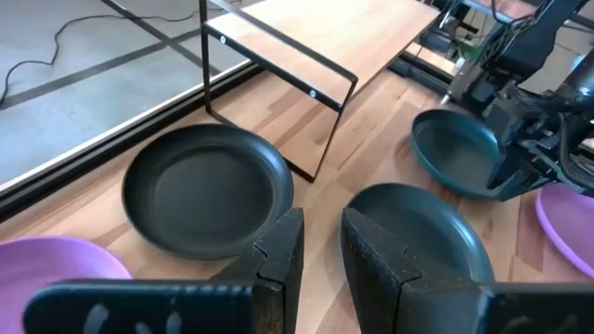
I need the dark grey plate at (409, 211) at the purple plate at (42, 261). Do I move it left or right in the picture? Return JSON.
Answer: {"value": "left"}
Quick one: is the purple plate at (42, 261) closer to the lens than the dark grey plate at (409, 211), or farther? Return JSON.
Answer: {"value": "closer"}
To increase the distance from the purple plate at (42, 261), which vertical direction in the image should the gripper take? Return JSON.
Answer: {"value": "up"}
